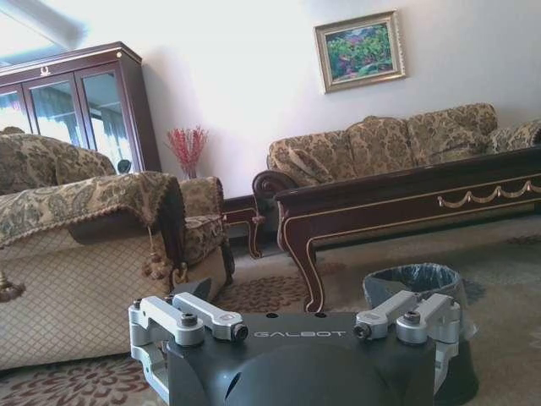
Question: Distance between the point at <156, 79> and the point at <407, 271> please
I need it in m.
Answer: 3.25 meters

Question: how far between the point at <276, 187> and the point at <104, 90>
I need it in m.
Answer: 1.91 meters

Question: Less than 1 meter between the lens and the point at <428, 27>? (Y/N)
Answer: N

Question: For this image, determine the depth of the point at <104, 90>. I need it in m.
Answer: 3.02 meters

